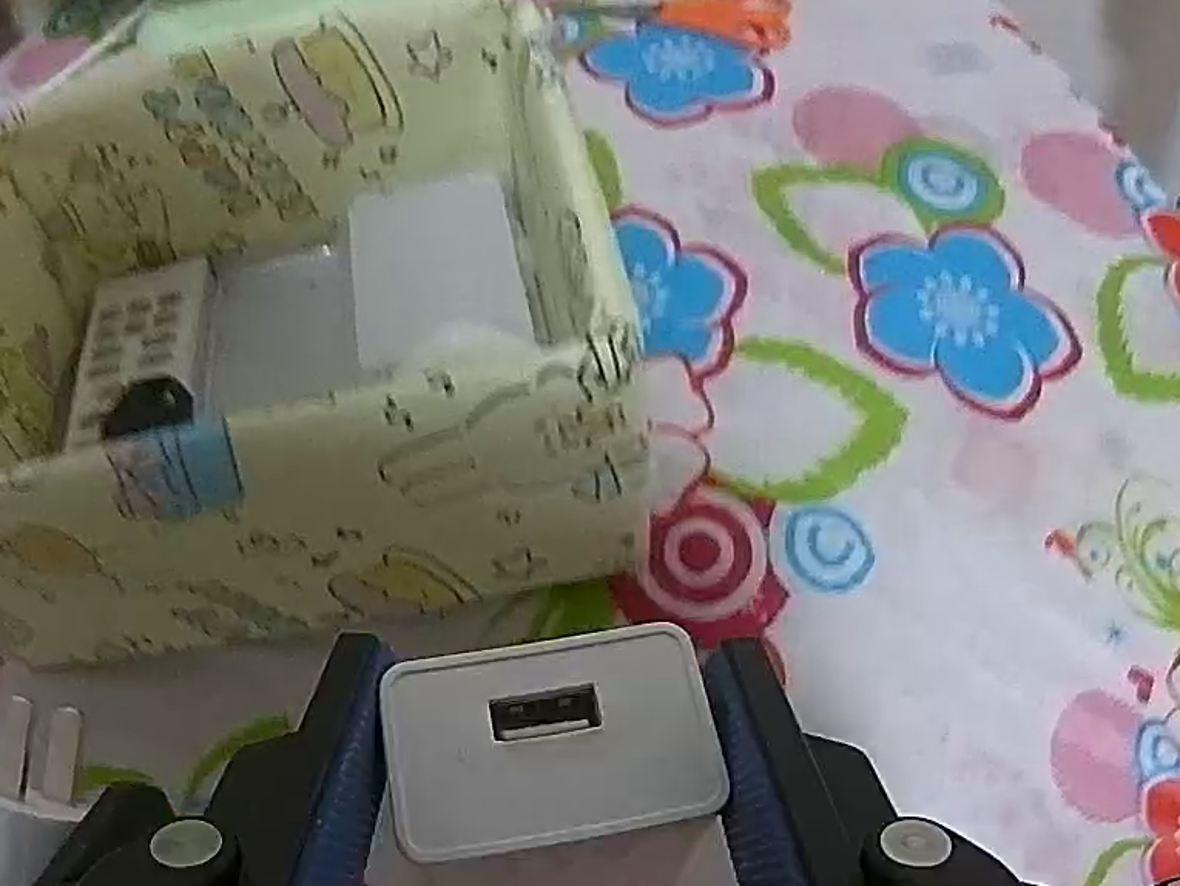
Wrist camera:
Of the open yellow cartoon-print fabric box and the smaller white USB charger, which has the smaller depth?

smaller white USB charger

Estimate how far the remote control at (141, 348) lies from the smaller white USB charger at (557, 741) in the physical scene. (Unit: inches) A rough figure will do. Leave out the unit.

9

Farther one, the remote control or the floral tablecloth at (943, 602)?

remote control

